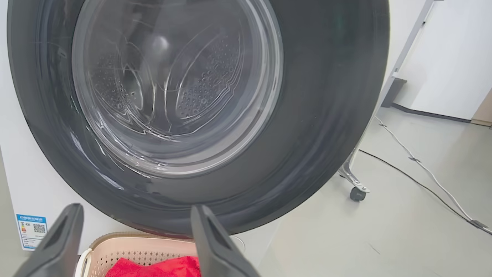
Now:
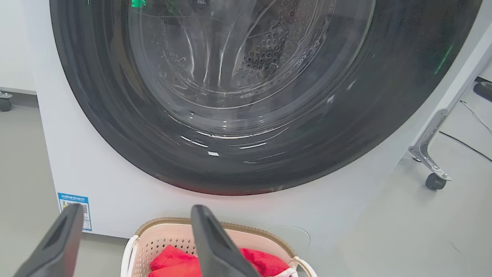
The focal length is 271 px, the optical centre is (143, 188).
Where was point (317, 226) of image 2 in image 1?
[248, 234]
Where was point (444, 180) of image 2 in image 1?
[364, 193]
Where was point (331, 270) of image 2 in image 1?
[268, 274]
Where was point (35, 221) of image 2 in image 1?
out of view
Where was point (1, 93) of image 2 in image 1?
out of view
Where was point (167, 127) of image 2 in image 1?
[114, 153]
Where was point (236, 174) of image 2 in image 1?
[173, 191]
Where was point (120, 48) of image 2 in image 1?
[70, 88]
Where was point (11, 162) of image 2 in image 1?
out of view
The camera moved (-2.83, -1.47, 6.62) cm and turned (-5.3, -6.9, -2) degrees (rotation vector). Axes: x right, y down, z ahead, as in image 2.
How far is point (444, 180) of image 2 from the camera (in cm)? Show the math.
Same point in image 1: (364, 193)
Lens distortion: too large to triangulate
Depth ≈ 86.6 cm
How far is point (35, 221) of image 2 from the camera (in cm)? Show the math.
Same point in image 1: out of view, so can't triangulate
Depth ≈ 67.4 cm
